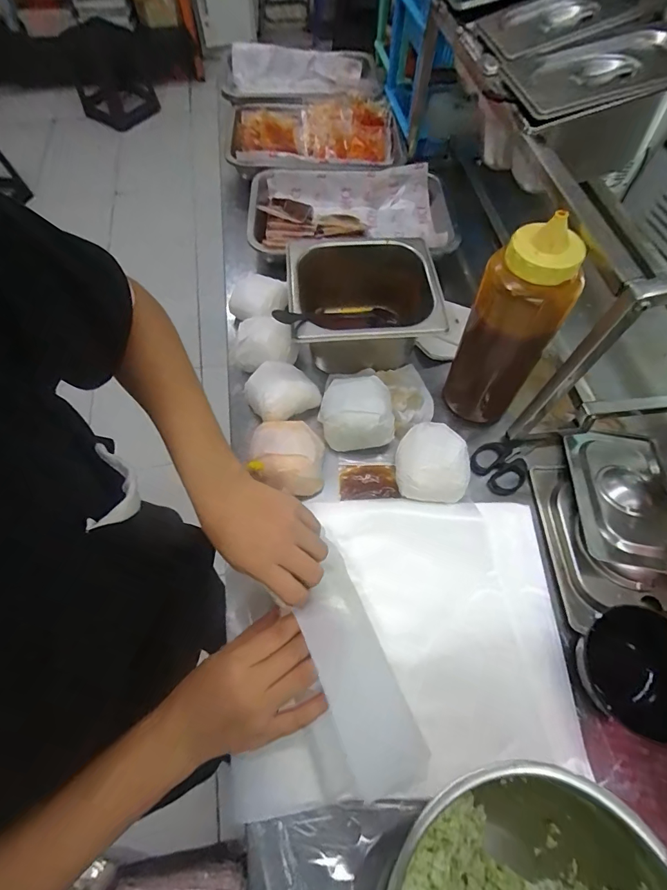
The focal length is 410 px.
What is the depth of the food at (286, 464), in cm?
44.9
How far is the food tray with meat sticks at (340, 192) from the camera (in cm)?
65.5
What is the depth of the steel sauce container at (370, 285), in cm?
51.3
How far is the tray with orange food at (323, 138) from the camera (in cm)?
74.2
